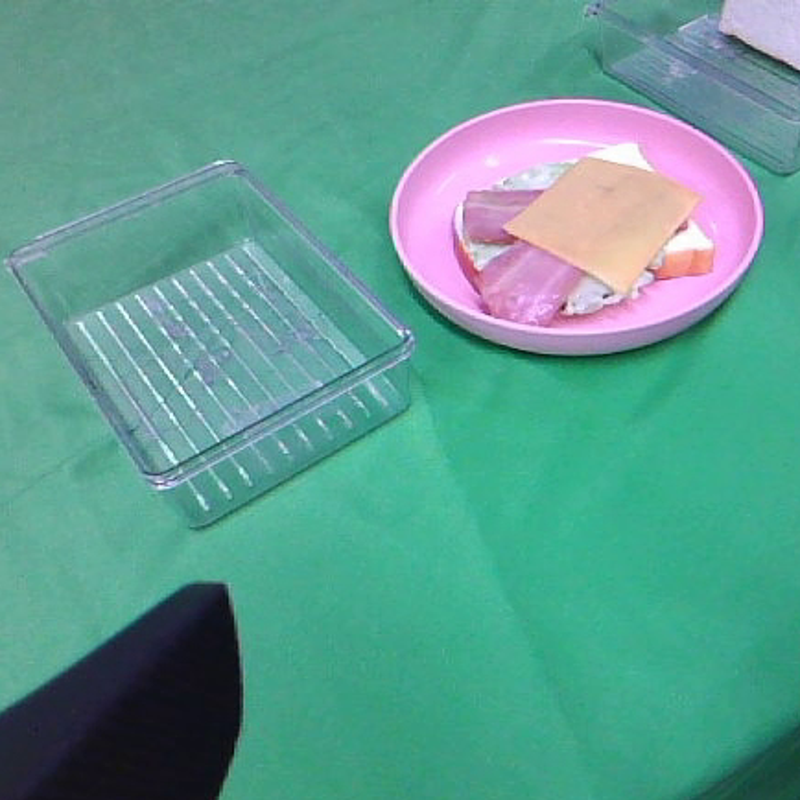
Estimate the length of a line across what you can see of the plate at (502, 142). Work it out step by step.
Physical size ≈ 20.7 cm
Edges: (391, 226), (762, 226)
Size in pixels = 762 - 391 = 371 px
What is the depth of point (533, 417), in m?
0.459
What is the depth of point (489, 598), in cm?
39.5
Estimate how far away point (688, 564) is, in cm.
40.4
